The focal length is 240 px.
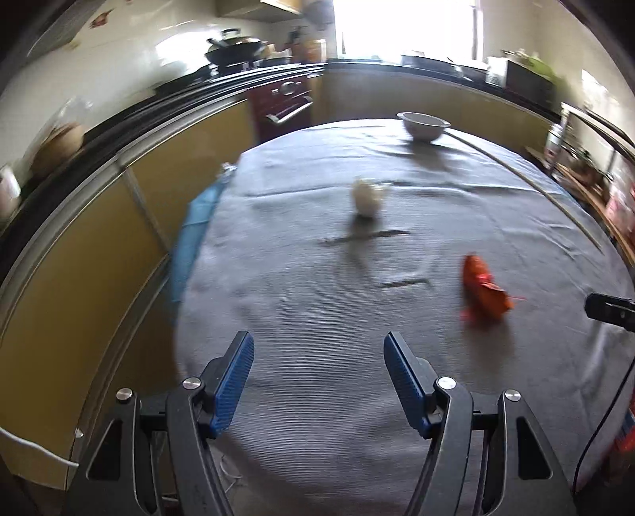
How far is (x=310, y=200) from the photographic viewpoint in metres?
0.319

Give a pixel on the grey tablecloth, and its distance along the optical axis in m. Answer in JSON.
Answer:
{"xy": [317, 310], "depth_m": 0.210}

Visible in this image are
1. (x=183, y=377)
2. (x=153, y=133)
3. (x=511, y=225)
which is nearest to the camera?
(x=183, y=377)

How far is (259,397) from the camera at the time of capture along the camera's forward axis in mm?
161

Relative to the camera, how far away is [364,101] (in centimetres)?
120.6

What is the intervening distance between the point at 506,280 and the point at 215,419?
0.948 ft

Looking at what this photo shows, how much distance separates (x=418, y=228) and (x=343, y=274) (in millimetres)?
118

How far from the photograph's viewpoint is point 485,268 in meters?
0.196

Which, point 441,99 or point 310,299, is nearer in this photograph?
point 310,299

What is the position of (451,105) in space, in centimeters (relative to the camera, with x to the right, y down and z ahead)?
(81.5, -101.4, 104.7)

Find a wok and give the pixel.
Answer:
[235,49]

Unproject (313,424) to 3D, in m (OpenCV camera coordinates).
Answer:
(-0.003, 0.106, 0.147)

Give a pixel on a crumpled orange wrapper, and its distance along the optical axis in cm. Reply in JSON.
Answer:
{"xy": [485, 291], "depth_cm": 18.3}

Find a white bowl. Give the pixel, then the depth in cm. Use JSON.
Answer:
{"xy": [424, 125], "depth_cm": 41.4}

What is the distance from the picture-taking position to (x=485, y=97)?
91.2 centimetres

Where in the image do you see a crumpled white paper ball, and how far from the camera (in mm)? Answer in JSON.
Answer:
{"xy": [366, 196], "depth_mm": 266}

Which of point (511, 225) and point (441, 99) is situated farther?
point (441, 99)

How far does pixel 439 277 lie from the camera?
8.76 inches

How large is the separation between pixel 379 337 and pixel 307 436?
0.097 meters

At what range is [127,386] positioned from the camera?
0.314 meters

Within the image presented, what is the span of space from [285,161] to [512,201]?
421mm

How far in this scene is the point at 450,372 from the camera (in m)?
0.162
